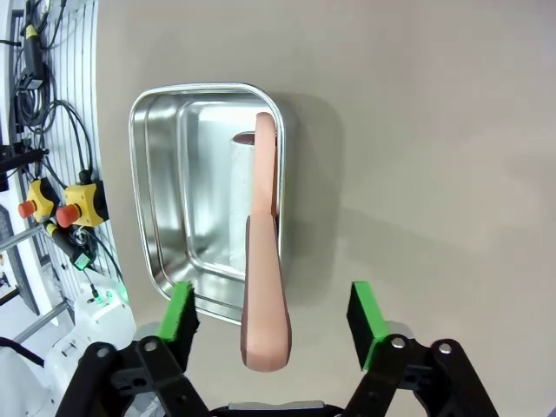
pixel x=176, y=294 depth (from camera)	126 millimeters
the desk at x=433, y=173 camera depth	208 millimeters
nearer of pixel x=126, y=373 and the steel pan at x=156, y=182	pixel x=126, y=373
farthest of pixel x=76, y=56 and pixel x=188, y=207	pixel x=76, y=56
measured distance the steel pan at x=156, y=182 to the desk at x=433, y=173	224 millimeters
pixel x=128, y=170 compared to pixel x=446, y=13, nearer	pixel x=446, y=13
